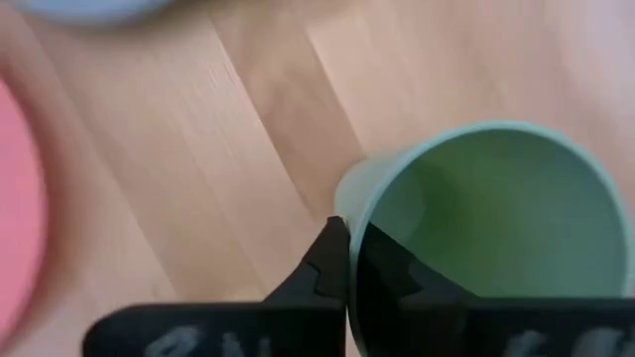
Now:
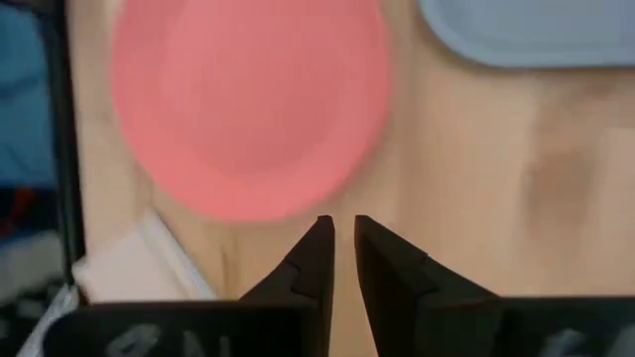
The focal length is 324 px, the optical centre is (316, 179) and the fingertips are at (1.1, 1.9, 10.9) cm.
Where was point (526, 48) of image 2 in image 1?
out of view
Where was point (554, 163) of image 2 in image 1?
[280, 95]
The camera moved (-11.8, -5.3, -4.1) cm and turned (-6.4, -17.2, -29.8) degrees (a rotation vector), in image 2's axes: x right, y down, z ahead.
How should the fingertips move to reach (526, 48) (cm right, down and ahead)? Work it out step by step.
Match in image 1: out of view, so can't triangulate
Depth: about 21.9 cm
Right of the camera: about 14.4 cm
Down from the camera: about -9.0 cm
From the fingertips = (right, down, depth) - fingertips = (14.4, -9.0, 21.9) - (1.1, 1.9, 10.9) = (13.3, -10.9, 11.0) cm
Between the fingers? no
